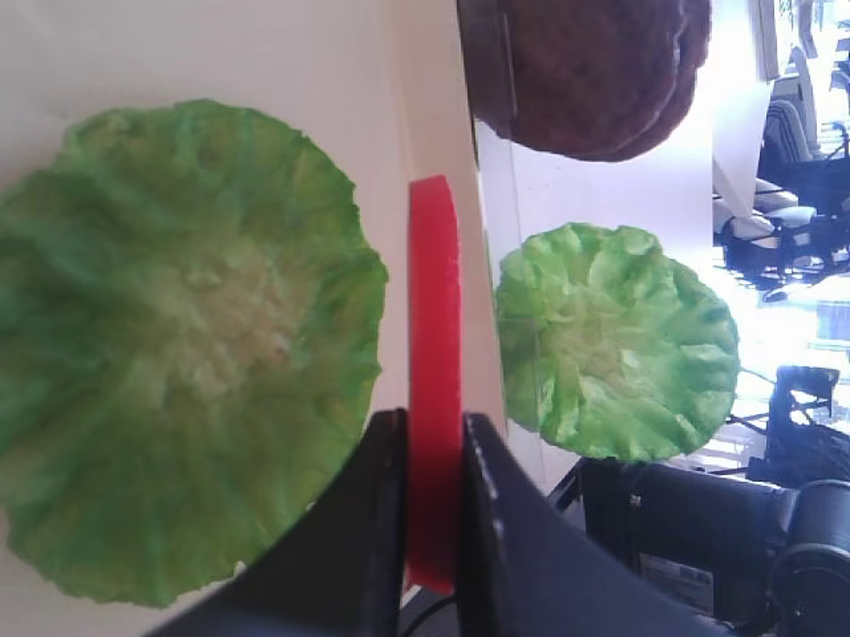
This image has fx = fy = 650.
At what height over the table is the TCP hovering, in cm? 8.8
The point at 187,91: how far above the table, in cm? 0.0
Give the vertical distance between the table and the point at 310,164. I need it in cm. 2.2
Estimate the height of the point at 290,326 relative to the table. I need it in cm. 2.0
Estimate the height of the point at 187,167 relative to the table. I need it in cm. 2.0
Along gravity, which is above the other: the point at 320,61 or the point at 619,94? point at 619,94
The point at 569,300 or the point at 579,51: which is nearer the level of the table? point at 569,300
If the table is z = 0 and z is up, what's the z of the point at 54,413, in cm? 2.0
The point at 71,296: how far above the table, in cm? 1.9
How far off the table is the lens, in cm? 15.8
